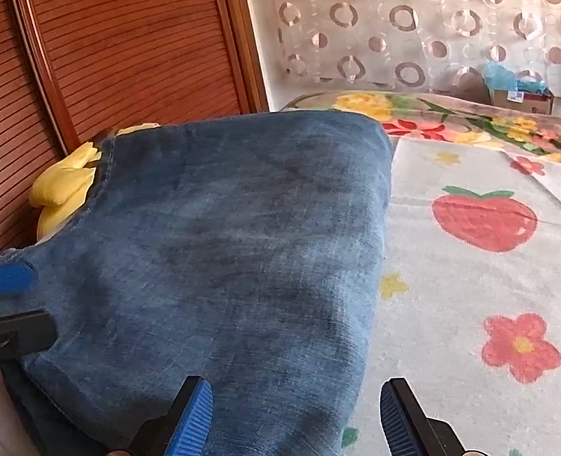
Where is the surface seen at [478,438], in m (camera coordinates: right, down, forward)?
(0.079, 0.081, 0.124)

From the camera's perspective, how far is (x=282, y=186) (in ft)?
0.776

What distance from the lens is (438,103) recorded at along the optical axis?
48.53 inches

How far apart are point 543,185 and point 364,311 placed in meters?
0.215

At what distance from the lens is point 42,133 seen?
2.423 feet

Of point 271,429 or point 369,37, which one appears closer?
point 271,429

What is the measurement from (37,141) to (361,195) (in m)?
0.797

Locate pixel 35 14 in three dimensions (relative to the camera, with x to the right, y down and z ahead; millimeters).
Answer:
(-519, -482, 625)

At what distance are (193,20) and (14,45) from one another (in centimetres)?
56.0

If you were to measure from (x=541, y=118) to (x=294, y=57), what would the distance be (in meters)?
1.391

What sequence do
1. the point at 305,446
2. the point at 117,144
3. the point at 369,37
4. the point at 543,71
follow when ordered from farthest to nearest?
the point at 369,37 → the point at 543,71 → the point at 117,144 → the point at 305,446

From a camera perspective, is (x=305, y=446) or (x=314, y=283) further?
(x=314, y=283)

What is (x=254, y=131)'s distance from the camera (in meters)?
0.271

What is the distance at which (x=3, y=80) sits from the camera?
628mm

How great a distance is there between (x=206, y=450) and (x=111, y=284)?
0.121 meters

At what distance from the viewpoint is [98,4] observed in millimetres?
759

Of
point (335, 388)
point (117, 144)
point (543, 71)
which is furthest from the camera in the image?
point (543, 71)

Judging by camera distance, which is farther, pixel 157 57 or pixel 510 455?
pixel 157 57

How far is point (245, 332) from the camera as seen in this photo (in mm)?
158

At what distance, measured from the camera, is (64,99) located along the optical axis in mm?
747

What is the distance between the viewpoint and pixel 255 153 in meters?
0.263

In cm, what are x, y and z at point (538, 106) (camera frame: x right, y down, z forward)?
(112.0, -58.7, 140.7)

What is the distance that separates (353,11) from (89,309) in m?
2.010
